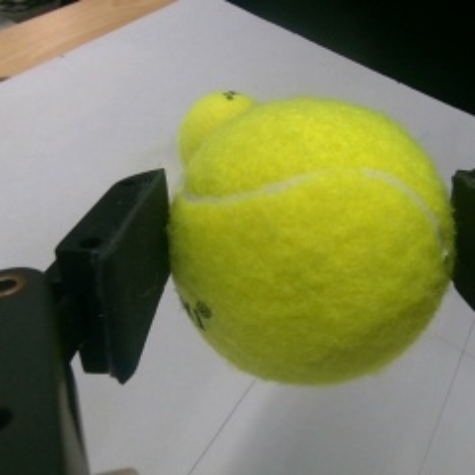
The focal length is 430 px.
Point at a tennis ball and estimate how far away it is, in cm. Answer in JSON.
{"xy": [311, 232], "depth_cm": 6.6}
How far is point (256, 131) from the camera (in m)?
0.07
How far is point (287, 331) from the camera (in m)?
0.07
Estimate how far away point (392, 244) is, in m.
0.07
